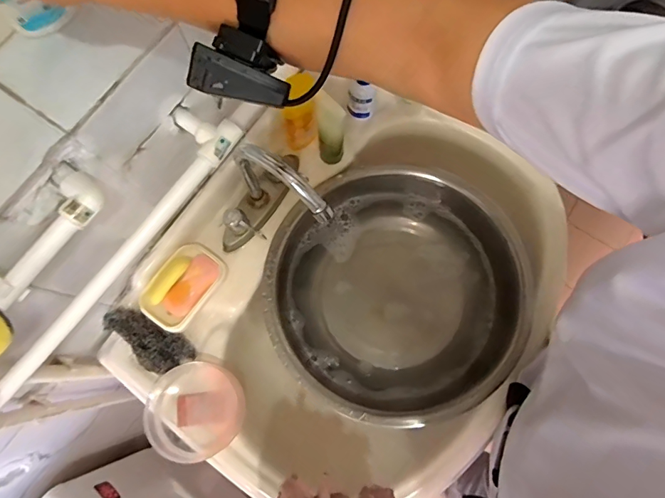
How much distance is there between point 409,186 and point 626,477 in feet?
1.785

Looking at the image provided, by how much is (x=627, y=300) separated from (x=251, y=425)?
22.18 inches

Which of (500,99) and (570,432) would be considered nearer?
(500,99)

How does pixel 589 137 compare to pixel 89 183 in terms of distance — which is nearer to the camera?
pixel 589 137

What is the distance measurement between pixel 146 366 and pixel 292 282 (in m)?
0.242

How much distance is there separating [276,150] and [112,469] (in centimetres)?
68.7

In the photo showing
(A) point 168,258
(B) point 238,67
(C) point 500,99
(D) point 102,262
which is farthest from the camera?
(A) point 168,258

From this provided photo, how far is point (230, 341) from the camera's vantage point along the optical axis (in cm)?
61.9

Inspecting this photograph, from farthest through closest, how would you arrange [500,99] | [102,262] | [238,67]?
1. [102,262]
2. [238,67]
3. [500,99]

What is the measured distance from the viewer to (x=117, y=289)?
60.8 centimetres

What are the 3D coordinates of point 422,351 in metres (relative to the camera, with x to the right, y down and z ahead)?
(0.142, 0.161, 0.668)

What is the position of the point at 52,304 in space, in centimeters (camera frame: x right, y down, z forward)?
(-32.9, 6.5, 49.8)

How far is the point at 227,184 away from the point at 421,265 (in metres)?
0.334

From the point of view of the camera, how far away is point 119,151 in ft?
1.481

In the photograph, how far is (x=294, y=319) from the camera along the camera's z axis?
66.6 centimetres

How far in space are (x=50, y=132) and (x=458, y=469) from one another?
0.628m

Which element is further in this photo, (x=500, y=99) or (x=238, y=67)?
(x=238, y=67)

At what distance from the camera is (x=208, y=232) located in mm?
657

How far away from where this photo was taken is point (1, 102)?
0.392 metres

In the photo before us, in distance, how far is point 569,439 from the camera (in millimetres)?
302

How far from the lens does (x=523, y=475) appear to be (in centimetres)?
36.0

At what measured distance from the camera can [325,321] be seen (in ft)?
2.237

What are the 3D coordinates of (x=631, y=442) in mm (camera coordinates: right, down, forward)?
(163, 106, 231)
